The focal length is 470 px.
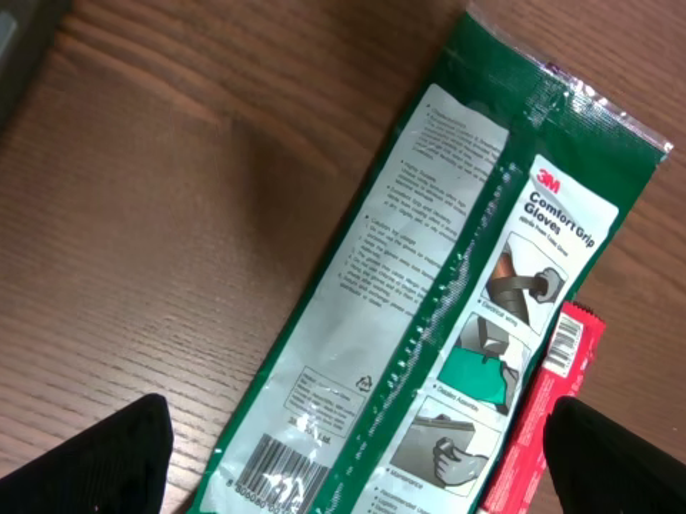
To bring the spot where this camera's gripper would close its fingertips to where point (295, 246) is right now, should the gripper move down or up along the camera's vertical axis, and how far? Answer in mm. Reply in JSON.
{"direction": "up", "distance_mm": 39}

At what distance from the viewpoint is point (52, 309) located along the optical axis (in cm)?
22.0

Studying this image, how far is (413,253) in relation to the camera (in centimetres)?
23.1

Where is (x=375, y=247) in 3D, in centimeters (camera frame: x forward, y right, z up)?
(23.0, 1.6, 0.5)

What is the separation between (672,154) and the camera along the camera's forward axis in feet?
0.906

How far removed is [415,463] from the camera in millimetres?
230

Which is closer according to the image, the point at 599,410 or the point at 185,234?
the point at 185,234

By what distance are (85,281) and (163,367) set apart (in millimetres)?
55

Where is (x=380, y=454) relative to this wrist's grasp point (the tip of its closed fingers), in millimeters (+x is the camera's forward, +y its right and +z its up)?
(132, 17, -63)

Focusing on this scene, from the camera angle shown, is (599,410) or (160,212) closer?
(160,212)

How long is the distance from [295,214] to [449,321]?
95mm

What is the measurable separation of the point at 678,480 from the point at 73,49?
0.884ft

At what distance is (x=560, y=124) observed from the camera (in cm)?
24.8

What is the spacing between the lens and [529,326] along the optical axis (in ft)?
0.789

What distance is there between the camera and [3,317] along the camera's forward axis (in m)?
0.217

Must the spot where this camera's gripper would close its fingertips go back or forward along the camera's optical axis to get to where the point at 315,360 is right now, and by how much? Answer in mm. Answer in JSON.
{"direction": "forward", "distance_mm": 129}

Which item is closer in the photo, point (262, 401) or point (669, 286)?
point (262, 401)

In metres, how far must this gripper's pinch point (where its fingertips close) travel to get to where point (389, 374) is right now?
0.136

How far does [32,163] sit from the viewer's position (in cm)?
21.9

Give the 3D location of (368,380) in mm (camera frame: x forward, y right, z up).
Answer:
(226, 12, -60)

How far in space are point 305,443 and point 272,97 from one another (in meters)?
0.172

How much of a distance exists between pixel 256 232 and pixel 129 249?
2.39 inches

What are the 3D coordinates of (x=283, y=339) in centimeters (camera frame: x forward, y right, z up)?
(22.7, -2.9, -4.0)

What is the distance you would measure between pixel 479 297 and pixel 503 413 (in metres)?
0.062

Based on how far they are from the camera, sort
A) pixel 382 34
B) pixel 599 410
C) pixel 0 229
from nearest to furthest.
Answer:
pixel 0 229, pixel 382 34, pixel 599 410

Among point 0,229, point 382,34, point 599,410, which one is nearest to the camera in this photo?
point 0,229

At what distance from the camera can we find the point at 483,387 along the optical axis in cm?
23.5
